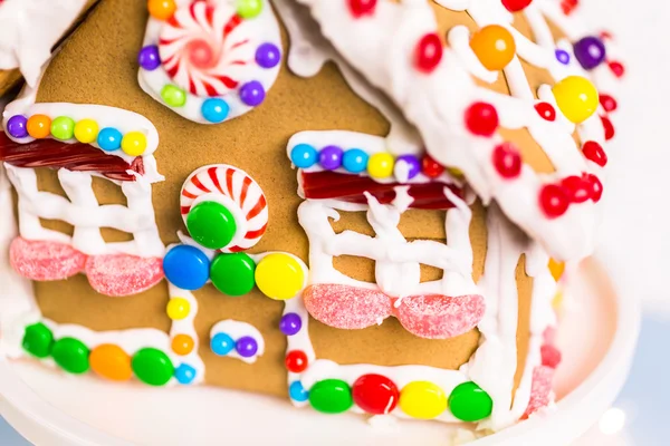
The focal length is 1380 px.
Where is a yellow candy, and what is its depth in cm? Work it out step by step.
Position in the image: (279, 277)
Endpoints: (256, 268), (304, 284)
Apparent span = √((304 − 256)² + (284 − 268)²) = 51 px
Actual span ≈ 1.4 cm
Distance from the camera = focal length × actual span / apparent span = 1380 × 1.4 / 51 = 37.9 cm
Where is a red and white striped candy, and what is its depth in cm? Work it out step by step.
Position in the image: (236, 194)
Endpoints: (195, 171), (265, 231)
Apparent span = √((265 − 195)² + (231 − 171)²) = 92 px
Actual span ≈ 2.6 cm
Distance from the camera = focal length × actual span / apparent span = 1380 × 2.6 / 92 = 39.0 cm
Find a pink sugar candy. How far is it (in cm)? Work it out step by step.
Position in the image: (346, 306)
Endpoints: (304, 300), (390, 311)
Apparent span = √((390 − 304)² + (311 − 300)²) = 87 px
Actual span ≈ 2.4 cm
Distance from the camera = focal length × actual span / apparent span = 1380 × 2.4 / 87 = 38.1 cm
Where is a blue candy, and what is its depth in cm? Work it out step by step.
Position in the image: (187, 267)
Endpoints: (166, 253), (206, 282)
Apparent span = √((206 − 166)² + (282 − 253)²) = 49 px
Actual span ≈ 1.4 cm
Distance from the camera = focal length × actual span / apparent span = 1380 × 1.4 / 49 = 39.4 cm
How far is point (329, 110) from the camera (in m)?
0.37
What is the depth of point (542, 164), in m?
0.36
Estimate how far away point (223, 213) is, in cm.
38.1
